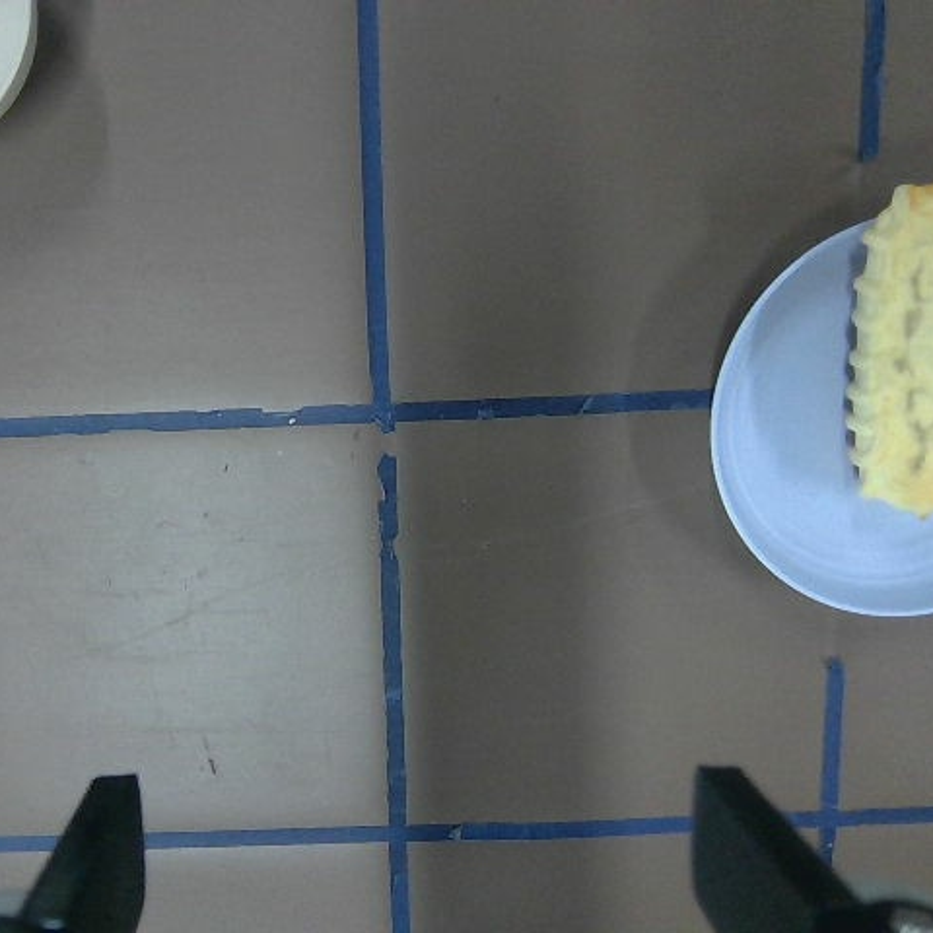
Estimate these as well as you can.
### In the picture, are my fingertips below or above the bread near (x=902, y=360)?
The fingertips appear below the bread near (x=902, y=360) in the picture.

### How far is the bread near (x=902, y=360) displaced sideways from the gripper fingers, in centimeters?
25.6 cm to the right, approximately.

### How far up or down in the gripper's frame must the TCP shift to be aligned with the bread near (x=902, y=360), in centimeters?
You'd move 7.9 cm up.

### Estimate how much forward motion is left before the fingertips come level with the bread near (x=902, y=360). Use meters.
The bread near (x=902, y=360) is 0.284 m ahead.

